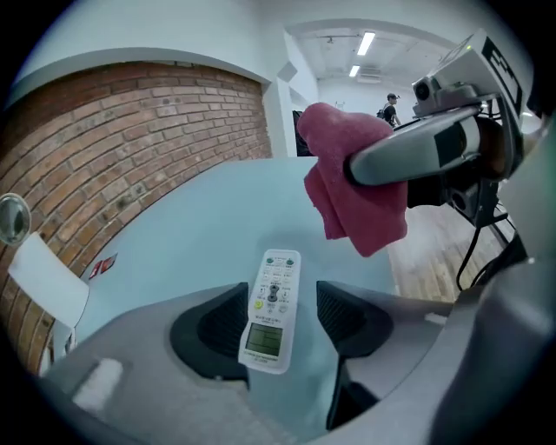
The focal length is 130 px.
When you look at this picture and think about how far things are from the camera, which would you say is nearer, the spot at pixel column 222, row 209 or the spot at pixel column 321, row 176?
the spot at pixel column 321, row 176

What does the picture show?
A wrist camera view shows a white remote control between gripper fingers over a pale blue table, with another robot arm holding a pink cloth nearby.

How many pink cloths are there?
There is one pink cloth.

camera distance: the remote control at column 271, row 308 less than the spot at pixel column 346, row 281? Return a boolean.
true

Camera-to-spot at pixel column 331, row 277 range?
14.6 cm

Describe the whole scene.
A gripper reaches over a light blue table toward a white remote control, while another robotic arm at the right holds a pink cloth. A brick wall runs along the left side, and a bright room with ceiling lights is visible in the background.

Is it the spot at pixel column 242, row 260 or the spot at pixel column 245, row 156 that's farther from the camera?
the spot at pixel column 245, row 156

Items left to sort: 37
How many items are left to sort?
37 items

